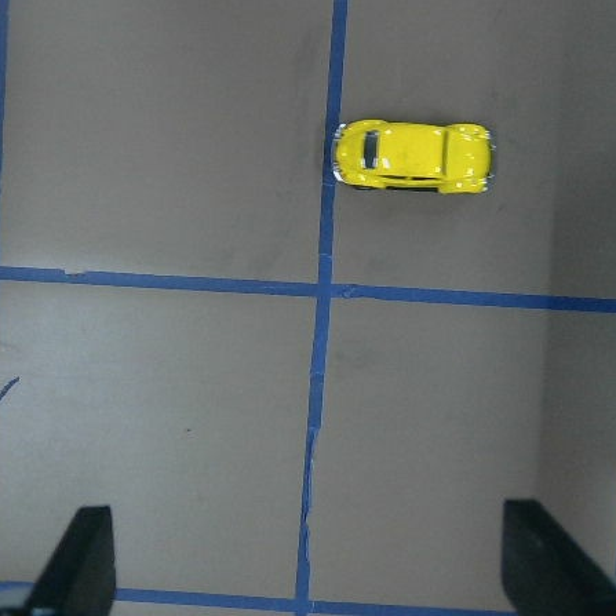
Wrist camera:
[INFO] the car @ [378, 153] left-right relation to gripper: right
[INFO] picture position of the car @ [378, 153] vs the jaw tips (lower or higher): higher
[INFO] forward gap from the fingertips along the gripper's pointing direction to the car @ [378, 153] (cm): 30
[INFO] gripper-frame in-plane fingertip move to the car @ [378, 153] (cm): right 7; up 12
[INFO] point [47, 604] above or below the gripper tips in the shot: below
